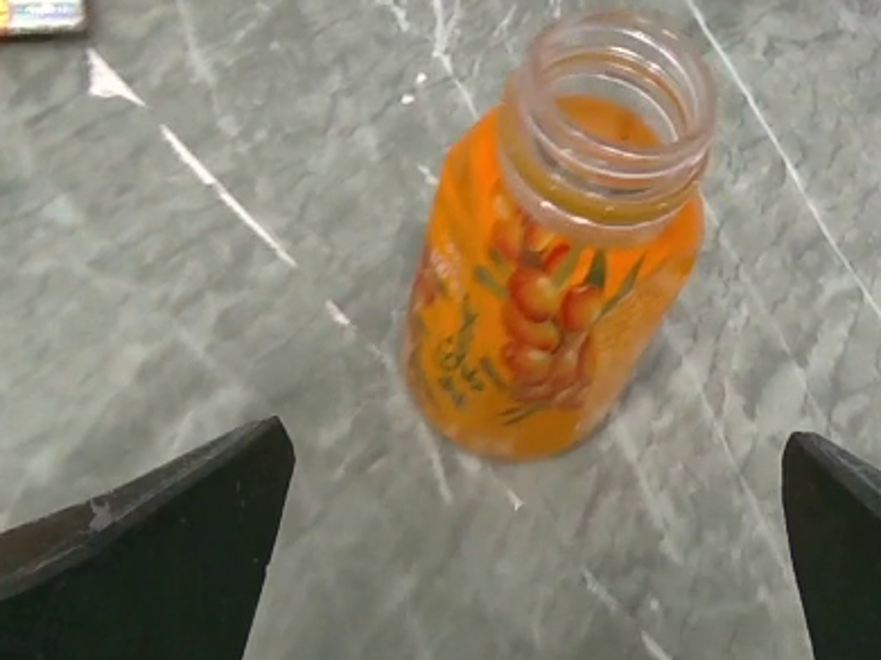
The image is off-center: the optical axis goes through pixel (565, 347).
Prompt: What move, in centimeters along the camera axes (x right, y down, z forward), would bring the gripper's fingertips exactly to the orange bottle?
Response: 0.5, -3.8, 1.7

